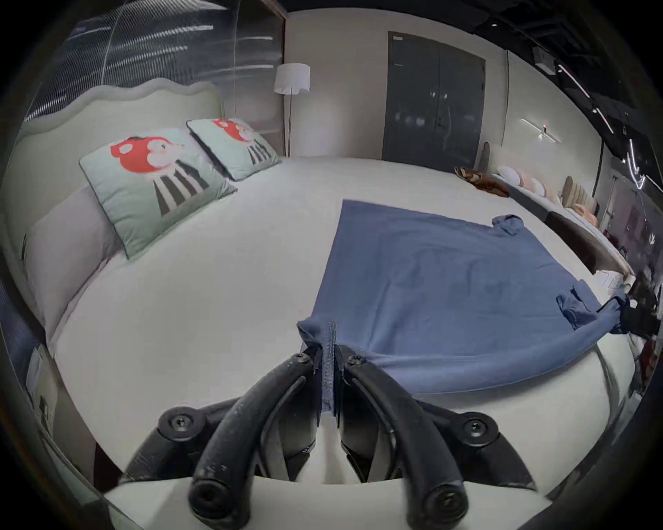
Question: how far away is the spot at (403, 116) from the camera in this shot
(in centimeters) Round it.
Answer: 205

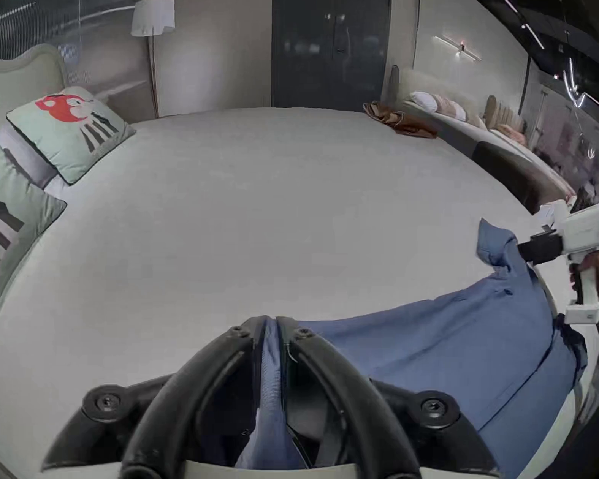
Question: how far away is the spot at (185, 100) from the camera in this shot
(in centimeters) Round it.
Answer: 189

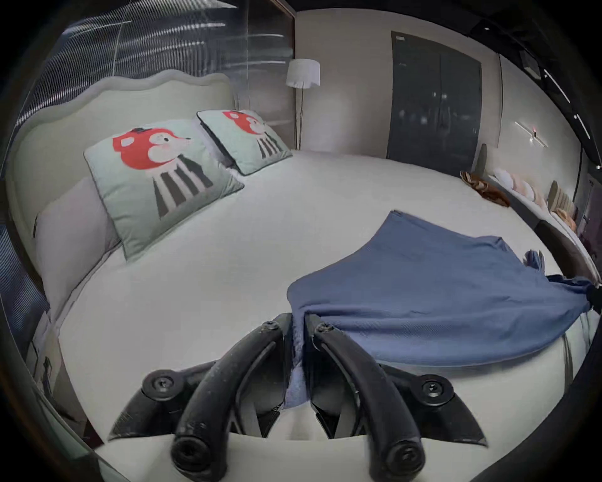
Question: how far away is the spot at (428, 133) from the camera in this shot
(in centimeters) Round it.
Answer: 183

